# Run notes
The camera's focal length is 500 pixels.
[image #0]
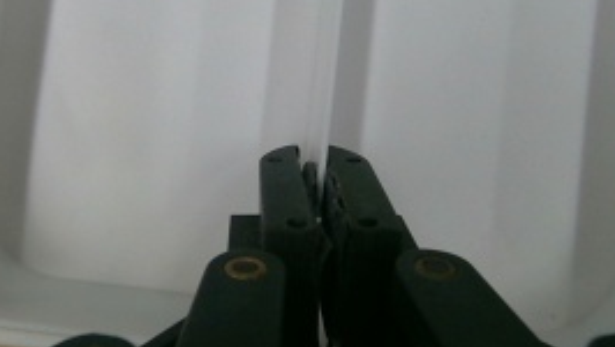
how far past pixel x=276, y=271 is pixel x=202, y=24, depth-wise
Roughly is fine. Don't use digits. ten centimetres
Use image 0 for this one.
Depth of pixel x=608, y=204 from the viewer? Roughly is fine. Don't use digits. nineteen centimetres
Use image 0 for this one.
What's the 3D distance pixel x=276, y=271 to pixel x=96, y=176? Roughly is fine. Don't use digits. twelve centimetres
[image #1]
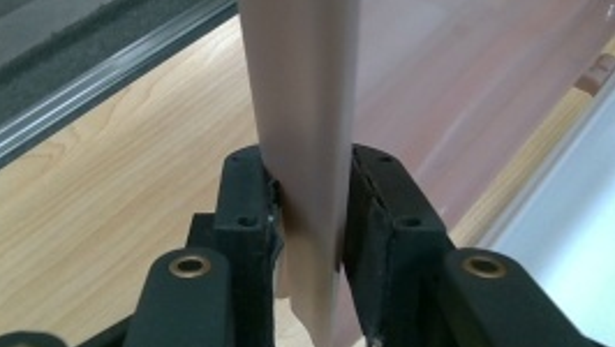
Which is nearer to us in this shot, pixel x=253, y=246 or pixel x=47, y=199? pixel x=253, y=246
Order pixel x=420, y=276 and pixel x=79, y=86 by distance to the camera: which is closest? pixel x=420, y=276
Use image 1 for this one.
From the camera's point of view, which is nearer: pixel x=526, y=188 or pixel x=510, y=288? pixel x=510, y=288
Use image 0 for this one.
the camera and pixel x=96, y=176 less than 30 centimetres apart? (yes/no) yes
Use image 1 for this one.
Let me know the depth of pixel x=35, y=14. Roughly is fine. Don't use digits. one hundred thirty-six centimetres
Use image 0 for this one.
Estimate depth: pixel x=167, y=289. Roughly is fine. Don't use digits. seventeen centimetres
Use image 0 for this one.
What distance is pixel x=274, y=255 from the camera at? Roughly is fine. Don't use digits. eight centimetres
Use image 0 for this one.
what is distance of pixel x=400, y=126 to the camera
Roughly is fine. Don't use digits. eighteen centimetres
